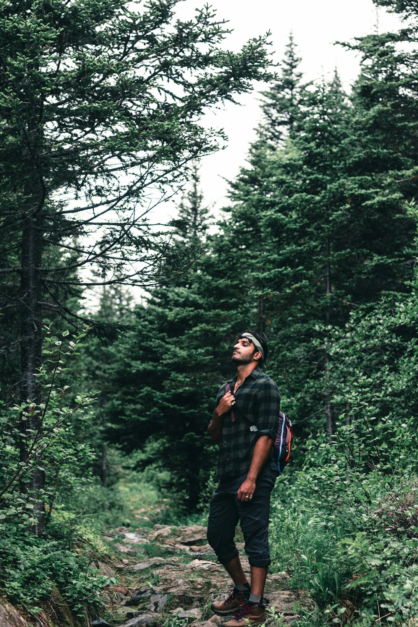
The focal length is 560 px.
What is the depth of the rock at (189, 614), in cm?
559.0
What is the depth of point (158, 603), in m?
6.277
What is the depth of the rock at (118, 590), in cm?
719.5
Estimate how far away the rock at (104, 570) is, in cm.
763.3
